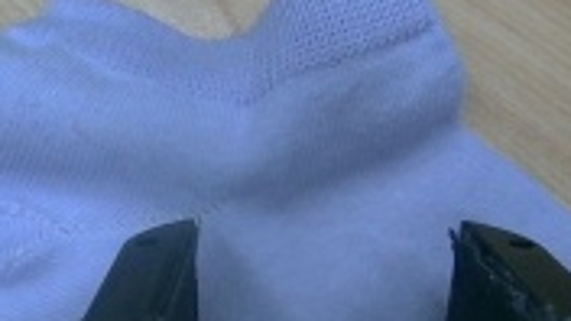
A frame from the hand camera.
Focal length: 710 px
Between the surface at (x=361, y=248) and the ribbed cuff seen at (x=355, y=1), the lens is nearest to the surface at (x=361, y=248).
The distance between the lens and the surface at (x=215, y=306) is 95 mm.
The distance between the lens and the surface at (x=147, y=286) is 77 mm.
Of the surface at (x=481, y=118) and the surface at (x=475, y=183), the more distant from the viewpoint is the surface at (x=481, y=118).
